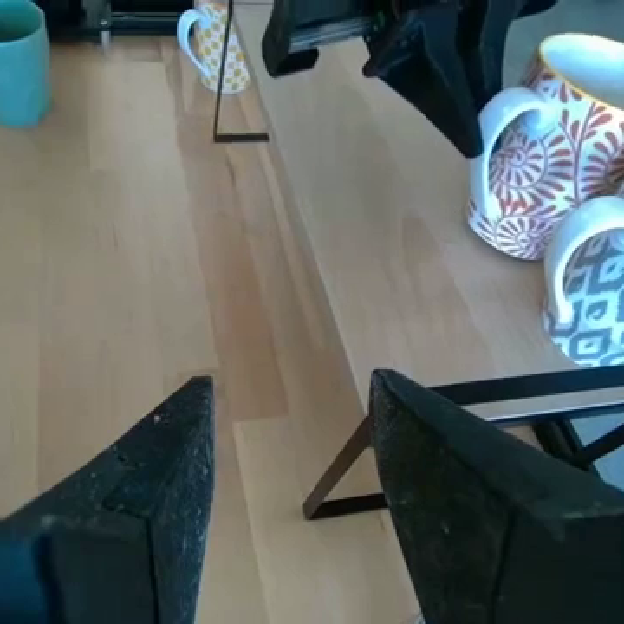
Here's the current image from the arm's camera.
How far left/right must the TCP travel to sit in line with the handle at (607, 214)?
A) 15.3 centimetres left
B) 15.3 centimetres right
B) 15.3 centimetres right
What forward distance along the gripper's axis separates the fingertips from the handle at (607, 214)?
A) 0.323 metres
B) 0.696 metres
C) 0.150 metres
C) 0.150 metres
